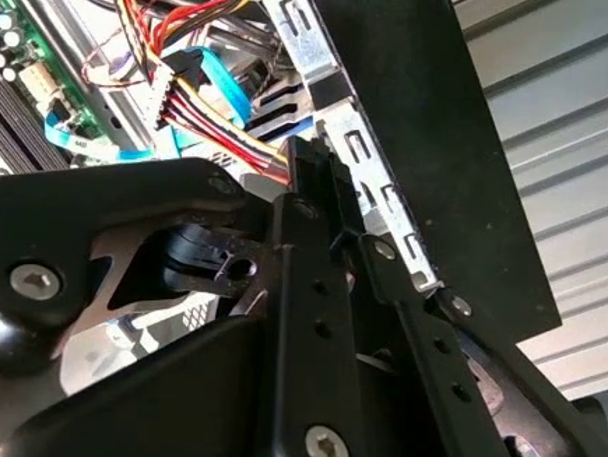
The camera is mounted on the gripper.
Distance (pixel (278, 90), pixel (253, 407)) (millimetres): 228
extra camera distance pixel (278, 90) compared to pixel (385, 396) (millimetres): 192
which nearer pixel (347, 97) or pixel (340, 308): pixel (340, 308)
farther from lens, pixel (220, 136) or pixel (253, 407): pixel (220, 136)
